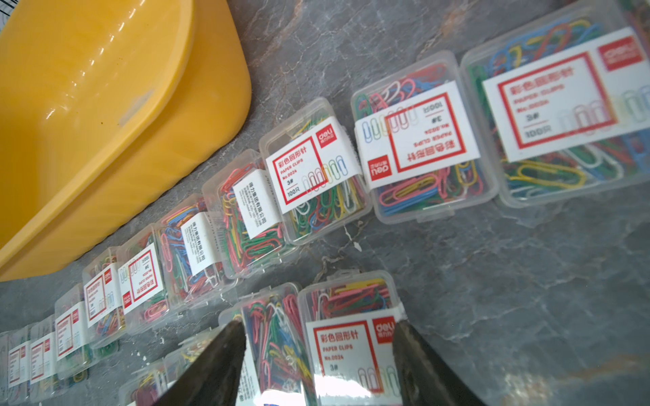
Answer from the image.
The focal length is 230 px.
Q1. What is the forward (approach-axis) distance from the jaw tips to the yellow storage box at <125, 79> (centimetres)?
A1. Around 22.0 centimetres to go.

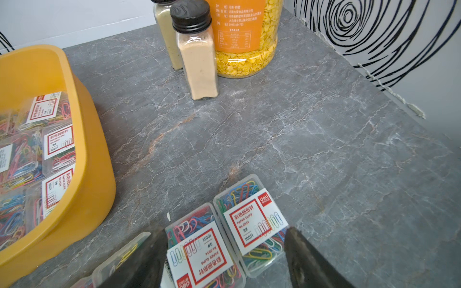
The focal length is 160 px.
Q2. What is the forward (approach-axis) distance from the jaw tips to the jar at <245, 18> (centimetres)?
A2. Around 17.1 centimetres to go.

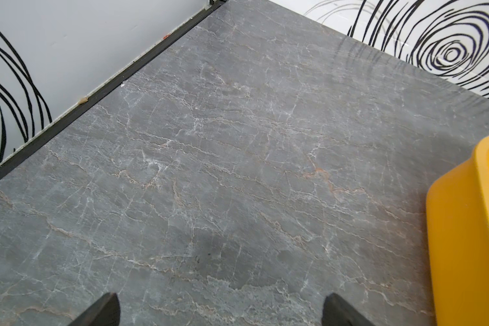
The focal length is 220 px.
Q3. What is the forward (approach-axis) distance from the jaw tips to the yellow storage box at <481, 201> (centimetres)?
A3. Around 8.3 centimetres to go.

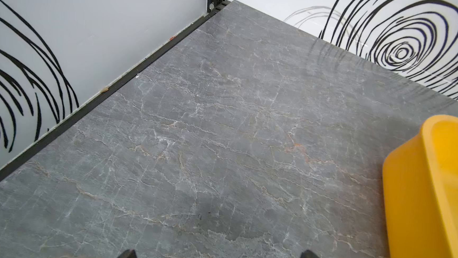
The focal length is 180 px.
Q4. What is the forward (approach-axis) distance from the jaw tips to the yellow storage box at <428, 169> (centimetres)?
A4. Around 8.4 centimetres to go.

